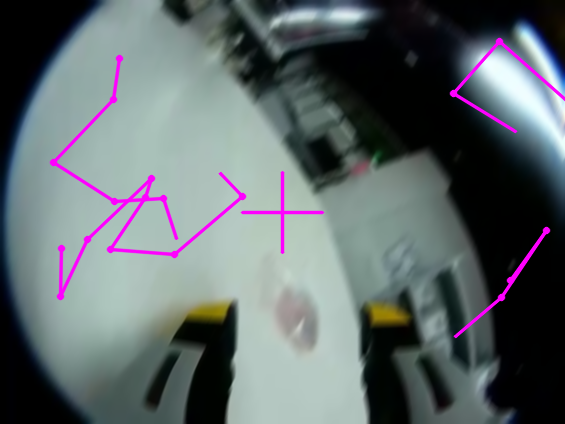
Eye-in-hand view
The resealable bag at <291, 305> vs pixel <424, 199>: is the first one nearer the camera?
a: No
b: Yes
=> b: Yes
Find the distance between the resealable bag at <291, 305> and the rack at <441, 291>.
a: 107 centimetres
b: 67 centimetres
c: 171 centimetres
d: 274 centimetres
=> d: 274 centimetres
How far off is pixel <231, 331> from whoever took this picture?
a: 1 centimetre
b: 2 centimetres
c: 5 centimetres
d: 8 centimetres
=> d: 8 centimetres
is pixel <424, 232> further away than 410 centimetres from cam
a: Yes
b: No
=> b: No
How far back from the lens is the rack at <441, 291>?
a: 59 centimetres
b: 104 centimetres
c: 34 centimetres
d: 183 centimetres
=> d: 183 centimetres
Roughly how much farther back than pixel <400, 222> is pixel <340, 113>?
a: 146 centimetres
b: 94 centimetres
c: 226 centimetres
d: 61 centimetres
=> a: 146 centimetres
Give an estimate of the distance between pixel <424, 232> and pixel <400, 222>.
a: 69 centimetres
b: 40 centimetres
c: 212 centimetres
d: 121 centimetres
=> b: 40 centimetres
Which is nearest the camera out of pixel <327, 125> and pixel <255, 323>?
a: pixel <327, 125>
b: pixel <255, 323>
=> b: pixel <255, 323>
